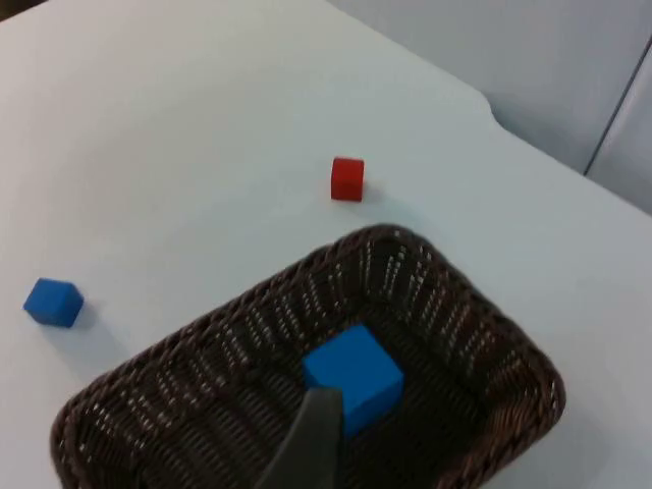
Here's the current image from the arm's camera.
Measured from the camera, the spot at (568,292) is 524 mm away.
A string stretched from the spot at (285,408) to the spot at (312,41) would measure 453 mm.
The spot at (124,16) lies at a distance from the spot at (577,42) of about 507 mm.
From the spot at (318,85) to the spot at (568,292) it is 341 mm.
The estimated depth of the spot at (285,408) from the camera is 449 mm.
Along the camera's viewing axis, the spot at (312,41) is 722 mm out.
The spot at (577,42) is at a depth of 553 mm.
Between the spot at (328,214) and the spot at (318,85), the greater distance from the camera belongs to the spot at (318,85).
